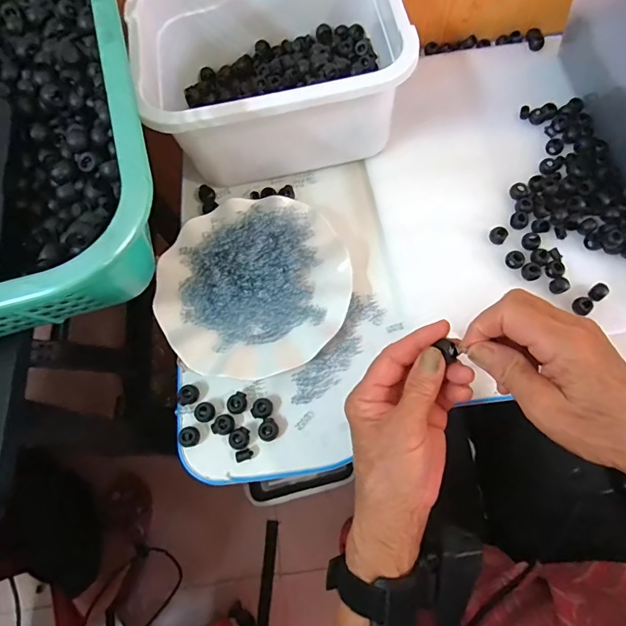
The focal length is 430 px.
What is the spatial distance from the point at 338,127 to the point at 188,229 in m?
0.180

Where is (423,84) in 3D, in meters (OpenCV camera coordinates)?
(0.137, -0.280, 0.512)

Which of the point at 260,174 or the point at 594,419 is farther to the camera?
the point at 260,174

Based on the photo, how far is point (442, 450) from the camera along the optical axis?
0.310 m

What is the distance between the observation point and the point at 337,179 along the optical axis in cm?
47.8

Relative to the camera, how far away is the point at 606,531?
43.1cm

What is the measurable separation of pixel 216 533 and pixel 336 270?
845 millimetres

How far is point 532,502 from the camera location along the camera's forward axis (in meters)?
0.481

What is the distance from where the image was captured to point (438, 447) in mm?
311

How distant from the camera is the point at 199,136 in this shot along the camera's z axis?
41.0 centimetres

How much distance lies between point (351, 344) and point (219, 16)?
0.380 metres

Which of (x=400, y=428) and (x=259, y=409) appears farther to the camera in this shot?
(x=259, y=409)

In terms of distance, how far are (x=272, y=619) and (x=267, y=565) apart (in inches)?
3.88

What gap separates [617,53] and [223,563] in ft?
3.693

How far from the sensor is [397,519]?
27.5 centimetres

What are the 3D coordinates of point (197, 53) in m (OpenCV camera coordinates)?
(-0.128, -0.292, 0.490)

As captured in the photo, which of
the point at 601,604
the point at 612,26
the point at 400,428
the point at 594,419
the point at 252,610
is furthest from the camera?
the point at 252,610

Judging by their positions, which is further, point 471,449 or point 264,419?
point 471,449

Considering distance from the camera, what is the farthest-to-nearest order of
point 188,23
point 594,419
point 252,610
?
point 252,610
point 188,23
point 594,419

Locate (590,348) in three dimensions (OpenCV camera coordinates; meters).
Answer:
(0.159, 0.020, 0.232)

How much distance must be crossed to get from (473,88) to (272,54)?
24.1 cm

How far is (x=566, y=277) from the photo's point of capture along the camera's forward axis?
1.295 feet

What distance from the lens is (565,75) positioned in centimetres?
48.4
